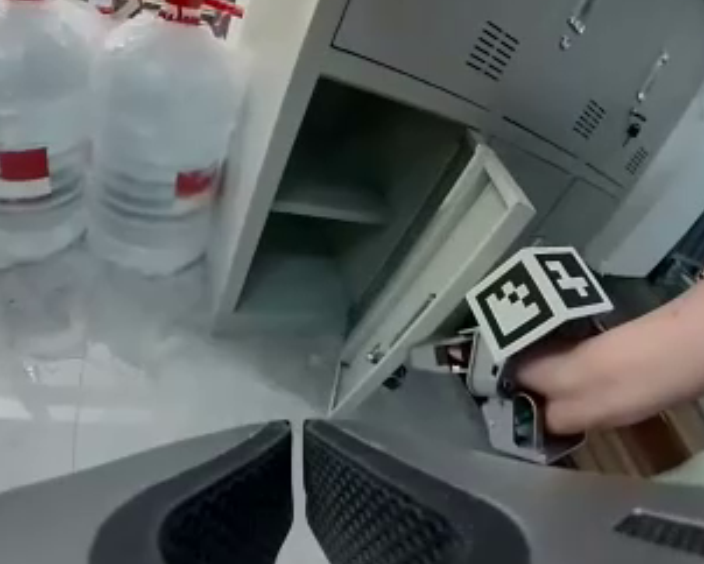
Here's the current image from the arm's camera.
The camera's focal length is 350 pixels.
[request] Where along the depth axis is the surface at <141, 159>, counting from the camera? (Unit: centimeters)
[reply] It's roughly 45.5 centimeters from the lens.
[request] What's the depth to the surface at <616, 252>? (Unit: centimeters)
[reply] Its depth is about 89.4 centimeters.
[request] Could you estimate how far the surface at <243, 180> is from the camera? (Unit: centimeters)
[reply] It's roughly 46.3 centimeters from the lens.
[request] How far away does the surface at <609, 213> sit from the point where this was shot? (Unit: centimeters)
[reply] The depth is 83.5 centimeters.
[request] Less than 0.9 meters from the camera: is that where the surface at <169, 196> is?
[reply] Yes.
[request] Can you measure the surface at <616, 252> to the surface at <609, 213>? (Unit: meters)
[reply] 0.130 meters or so.
